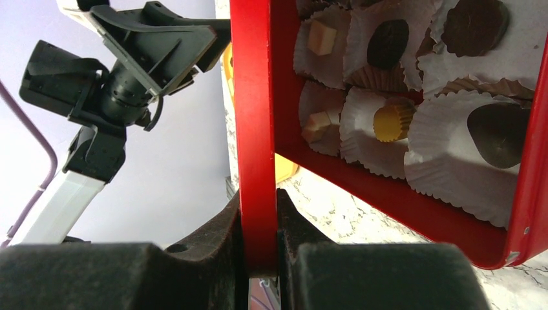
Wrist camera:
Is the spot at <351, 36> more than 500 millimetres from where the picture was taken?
no
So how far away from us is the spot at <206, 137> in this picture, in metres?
Around 0.808 metres.
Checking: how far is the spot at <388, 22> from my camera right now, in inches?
Looks like 7.8 inches.
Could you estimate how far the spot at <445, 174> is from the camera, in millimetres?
It's about 183 millimetres away.
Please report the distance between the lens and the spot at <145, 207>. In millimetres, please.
It's 809 millimetres away.
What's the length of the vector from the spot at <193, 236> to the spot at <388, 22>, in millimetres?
Just about 196 millimetres.
